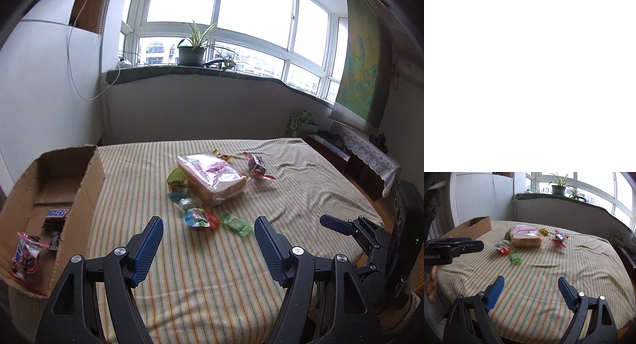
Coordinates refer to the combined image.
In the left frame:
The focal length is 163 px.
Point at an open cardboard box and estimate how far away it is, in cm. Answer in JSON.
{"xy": [87, 190], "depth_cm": 17.8}
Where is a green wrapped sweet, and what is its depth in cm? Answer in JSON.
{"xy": [235, 224], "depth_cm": 22.1}
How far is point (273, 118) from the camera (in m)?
0.901
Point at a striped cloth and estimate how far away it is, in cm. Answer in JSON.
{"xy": [217, 277], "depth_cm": 15.9}
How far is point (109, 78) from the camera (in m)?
0.540
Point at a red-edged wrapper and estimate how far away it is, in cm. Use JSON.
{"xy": [256, 167], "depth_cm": 30.9}
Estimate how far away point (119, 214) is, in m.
0.209
